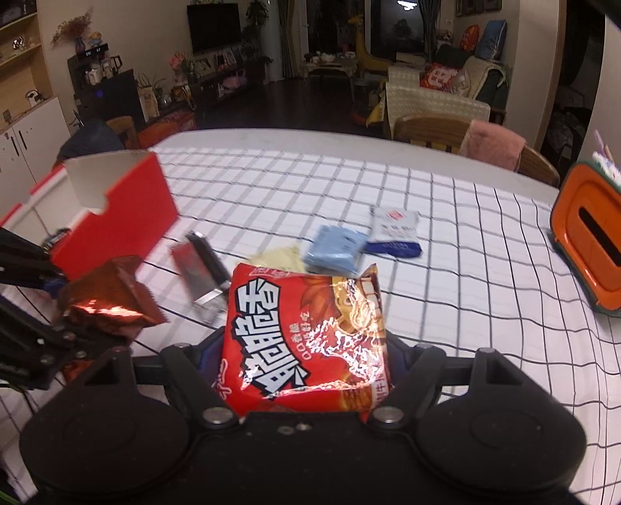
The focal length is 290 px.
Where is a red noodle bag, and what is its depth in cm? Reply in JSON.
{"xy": [303, 338], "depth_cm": 12.1}
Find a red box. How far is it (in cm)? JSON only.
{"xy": [116, 225], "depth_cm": 27.1}
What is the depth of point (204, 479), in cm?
3.7
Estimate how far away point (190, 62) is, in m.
2.549
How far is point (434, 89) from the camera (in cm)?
182.7
